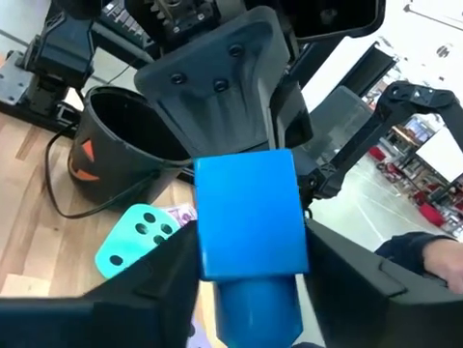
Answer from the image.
### Can you estimate how wide the blue brick near (248,203) actually is?
A) 6 cm B) 3 cm
B) 3 cm

### Could you estimate how far the blue brick near (248,203) is from the camera?
A) 5 cm B) 9 cm
B) 9 cm

